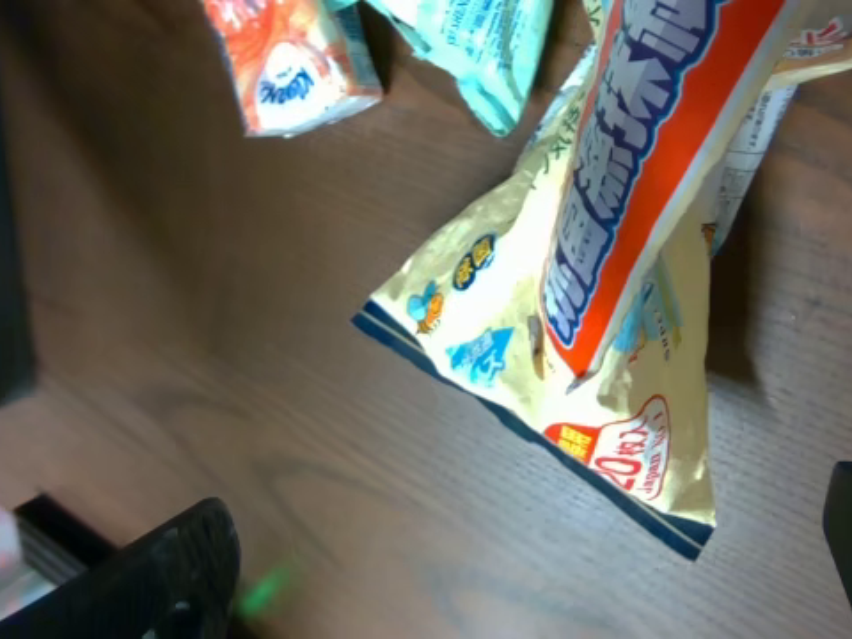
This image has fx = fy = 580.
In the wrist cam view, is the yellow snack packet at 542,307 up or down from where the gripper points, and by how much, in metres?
up: 0.015 meters

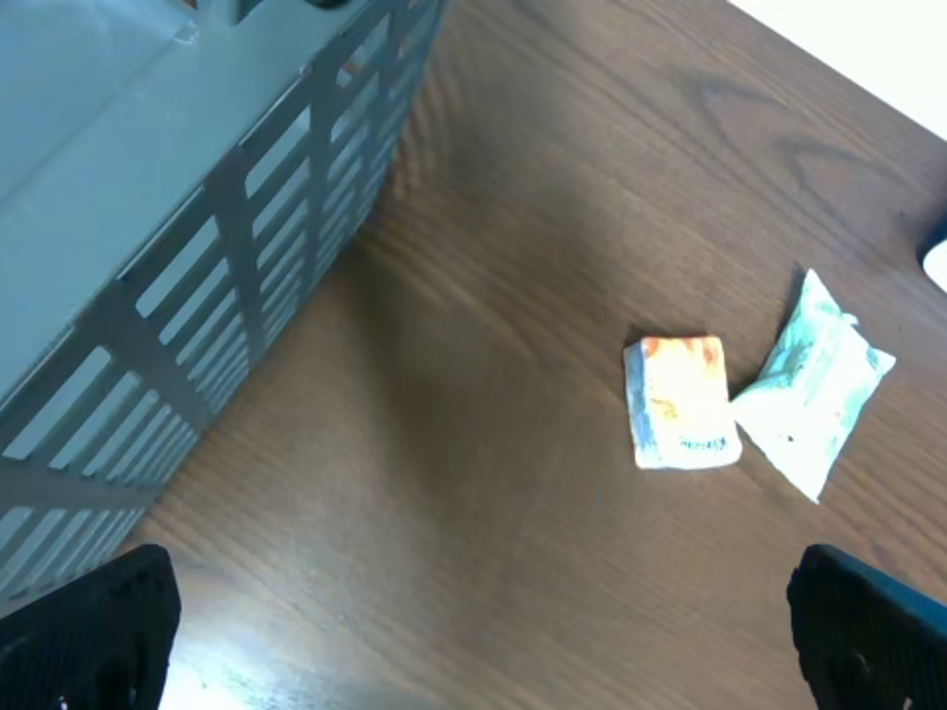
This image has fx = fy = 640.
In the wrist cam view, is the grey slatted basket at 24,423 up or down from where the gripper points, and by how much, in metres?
up: 0.007 meters

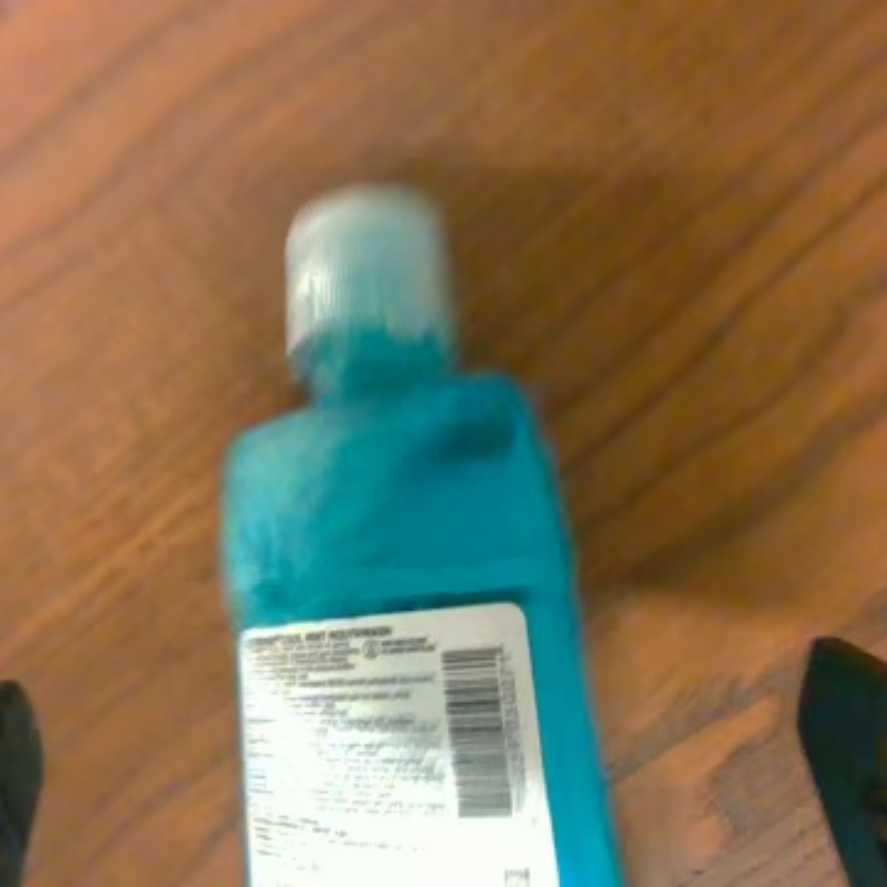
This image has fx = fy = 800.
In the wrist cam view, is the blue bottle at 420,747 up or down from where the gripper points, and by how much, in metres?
down: 0.029 meters

